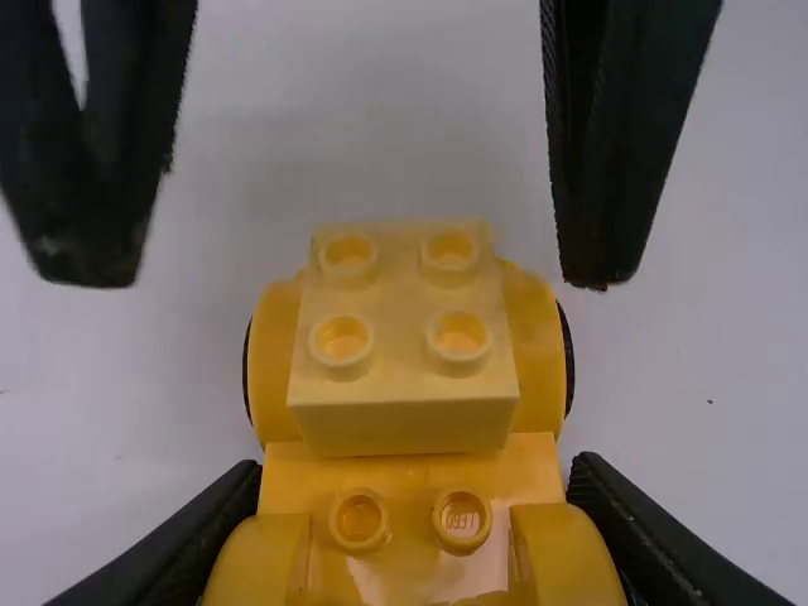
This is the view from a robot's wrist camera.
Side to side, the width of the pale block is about 3.2 cm.
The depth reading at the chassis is 7.7 cm.
